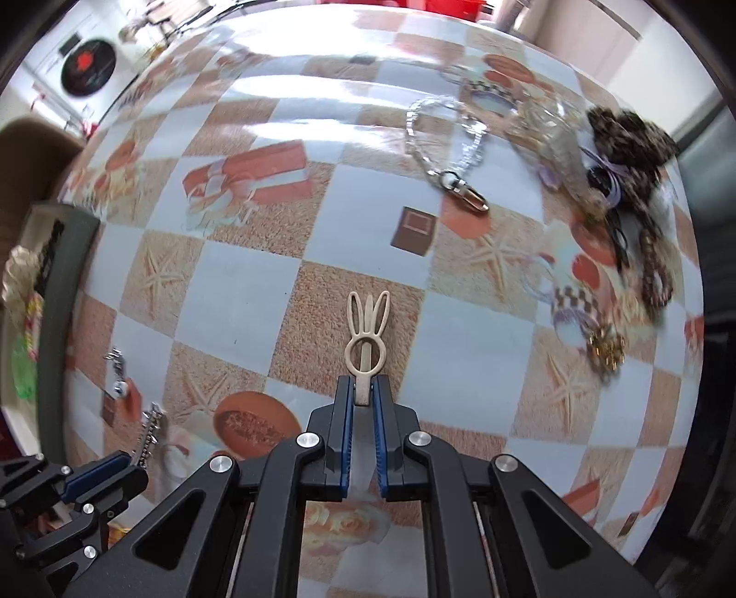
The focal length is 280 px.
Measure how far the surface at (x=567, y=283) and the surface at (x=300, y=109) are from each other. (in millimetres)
Roughly 213 mm in a straight line.
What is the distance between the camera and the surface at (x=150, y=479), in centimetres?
About 13.0 cm.
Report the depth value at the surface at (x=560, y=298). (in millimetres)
About 135 mm.
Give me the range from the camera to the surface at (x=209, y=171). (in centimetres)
15.9 cm or so.
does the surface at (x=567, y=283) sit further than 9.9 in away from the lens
Nope.
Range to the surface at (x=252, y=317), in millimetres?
The surface at (x=252, y=317) sits about 142 mm away.
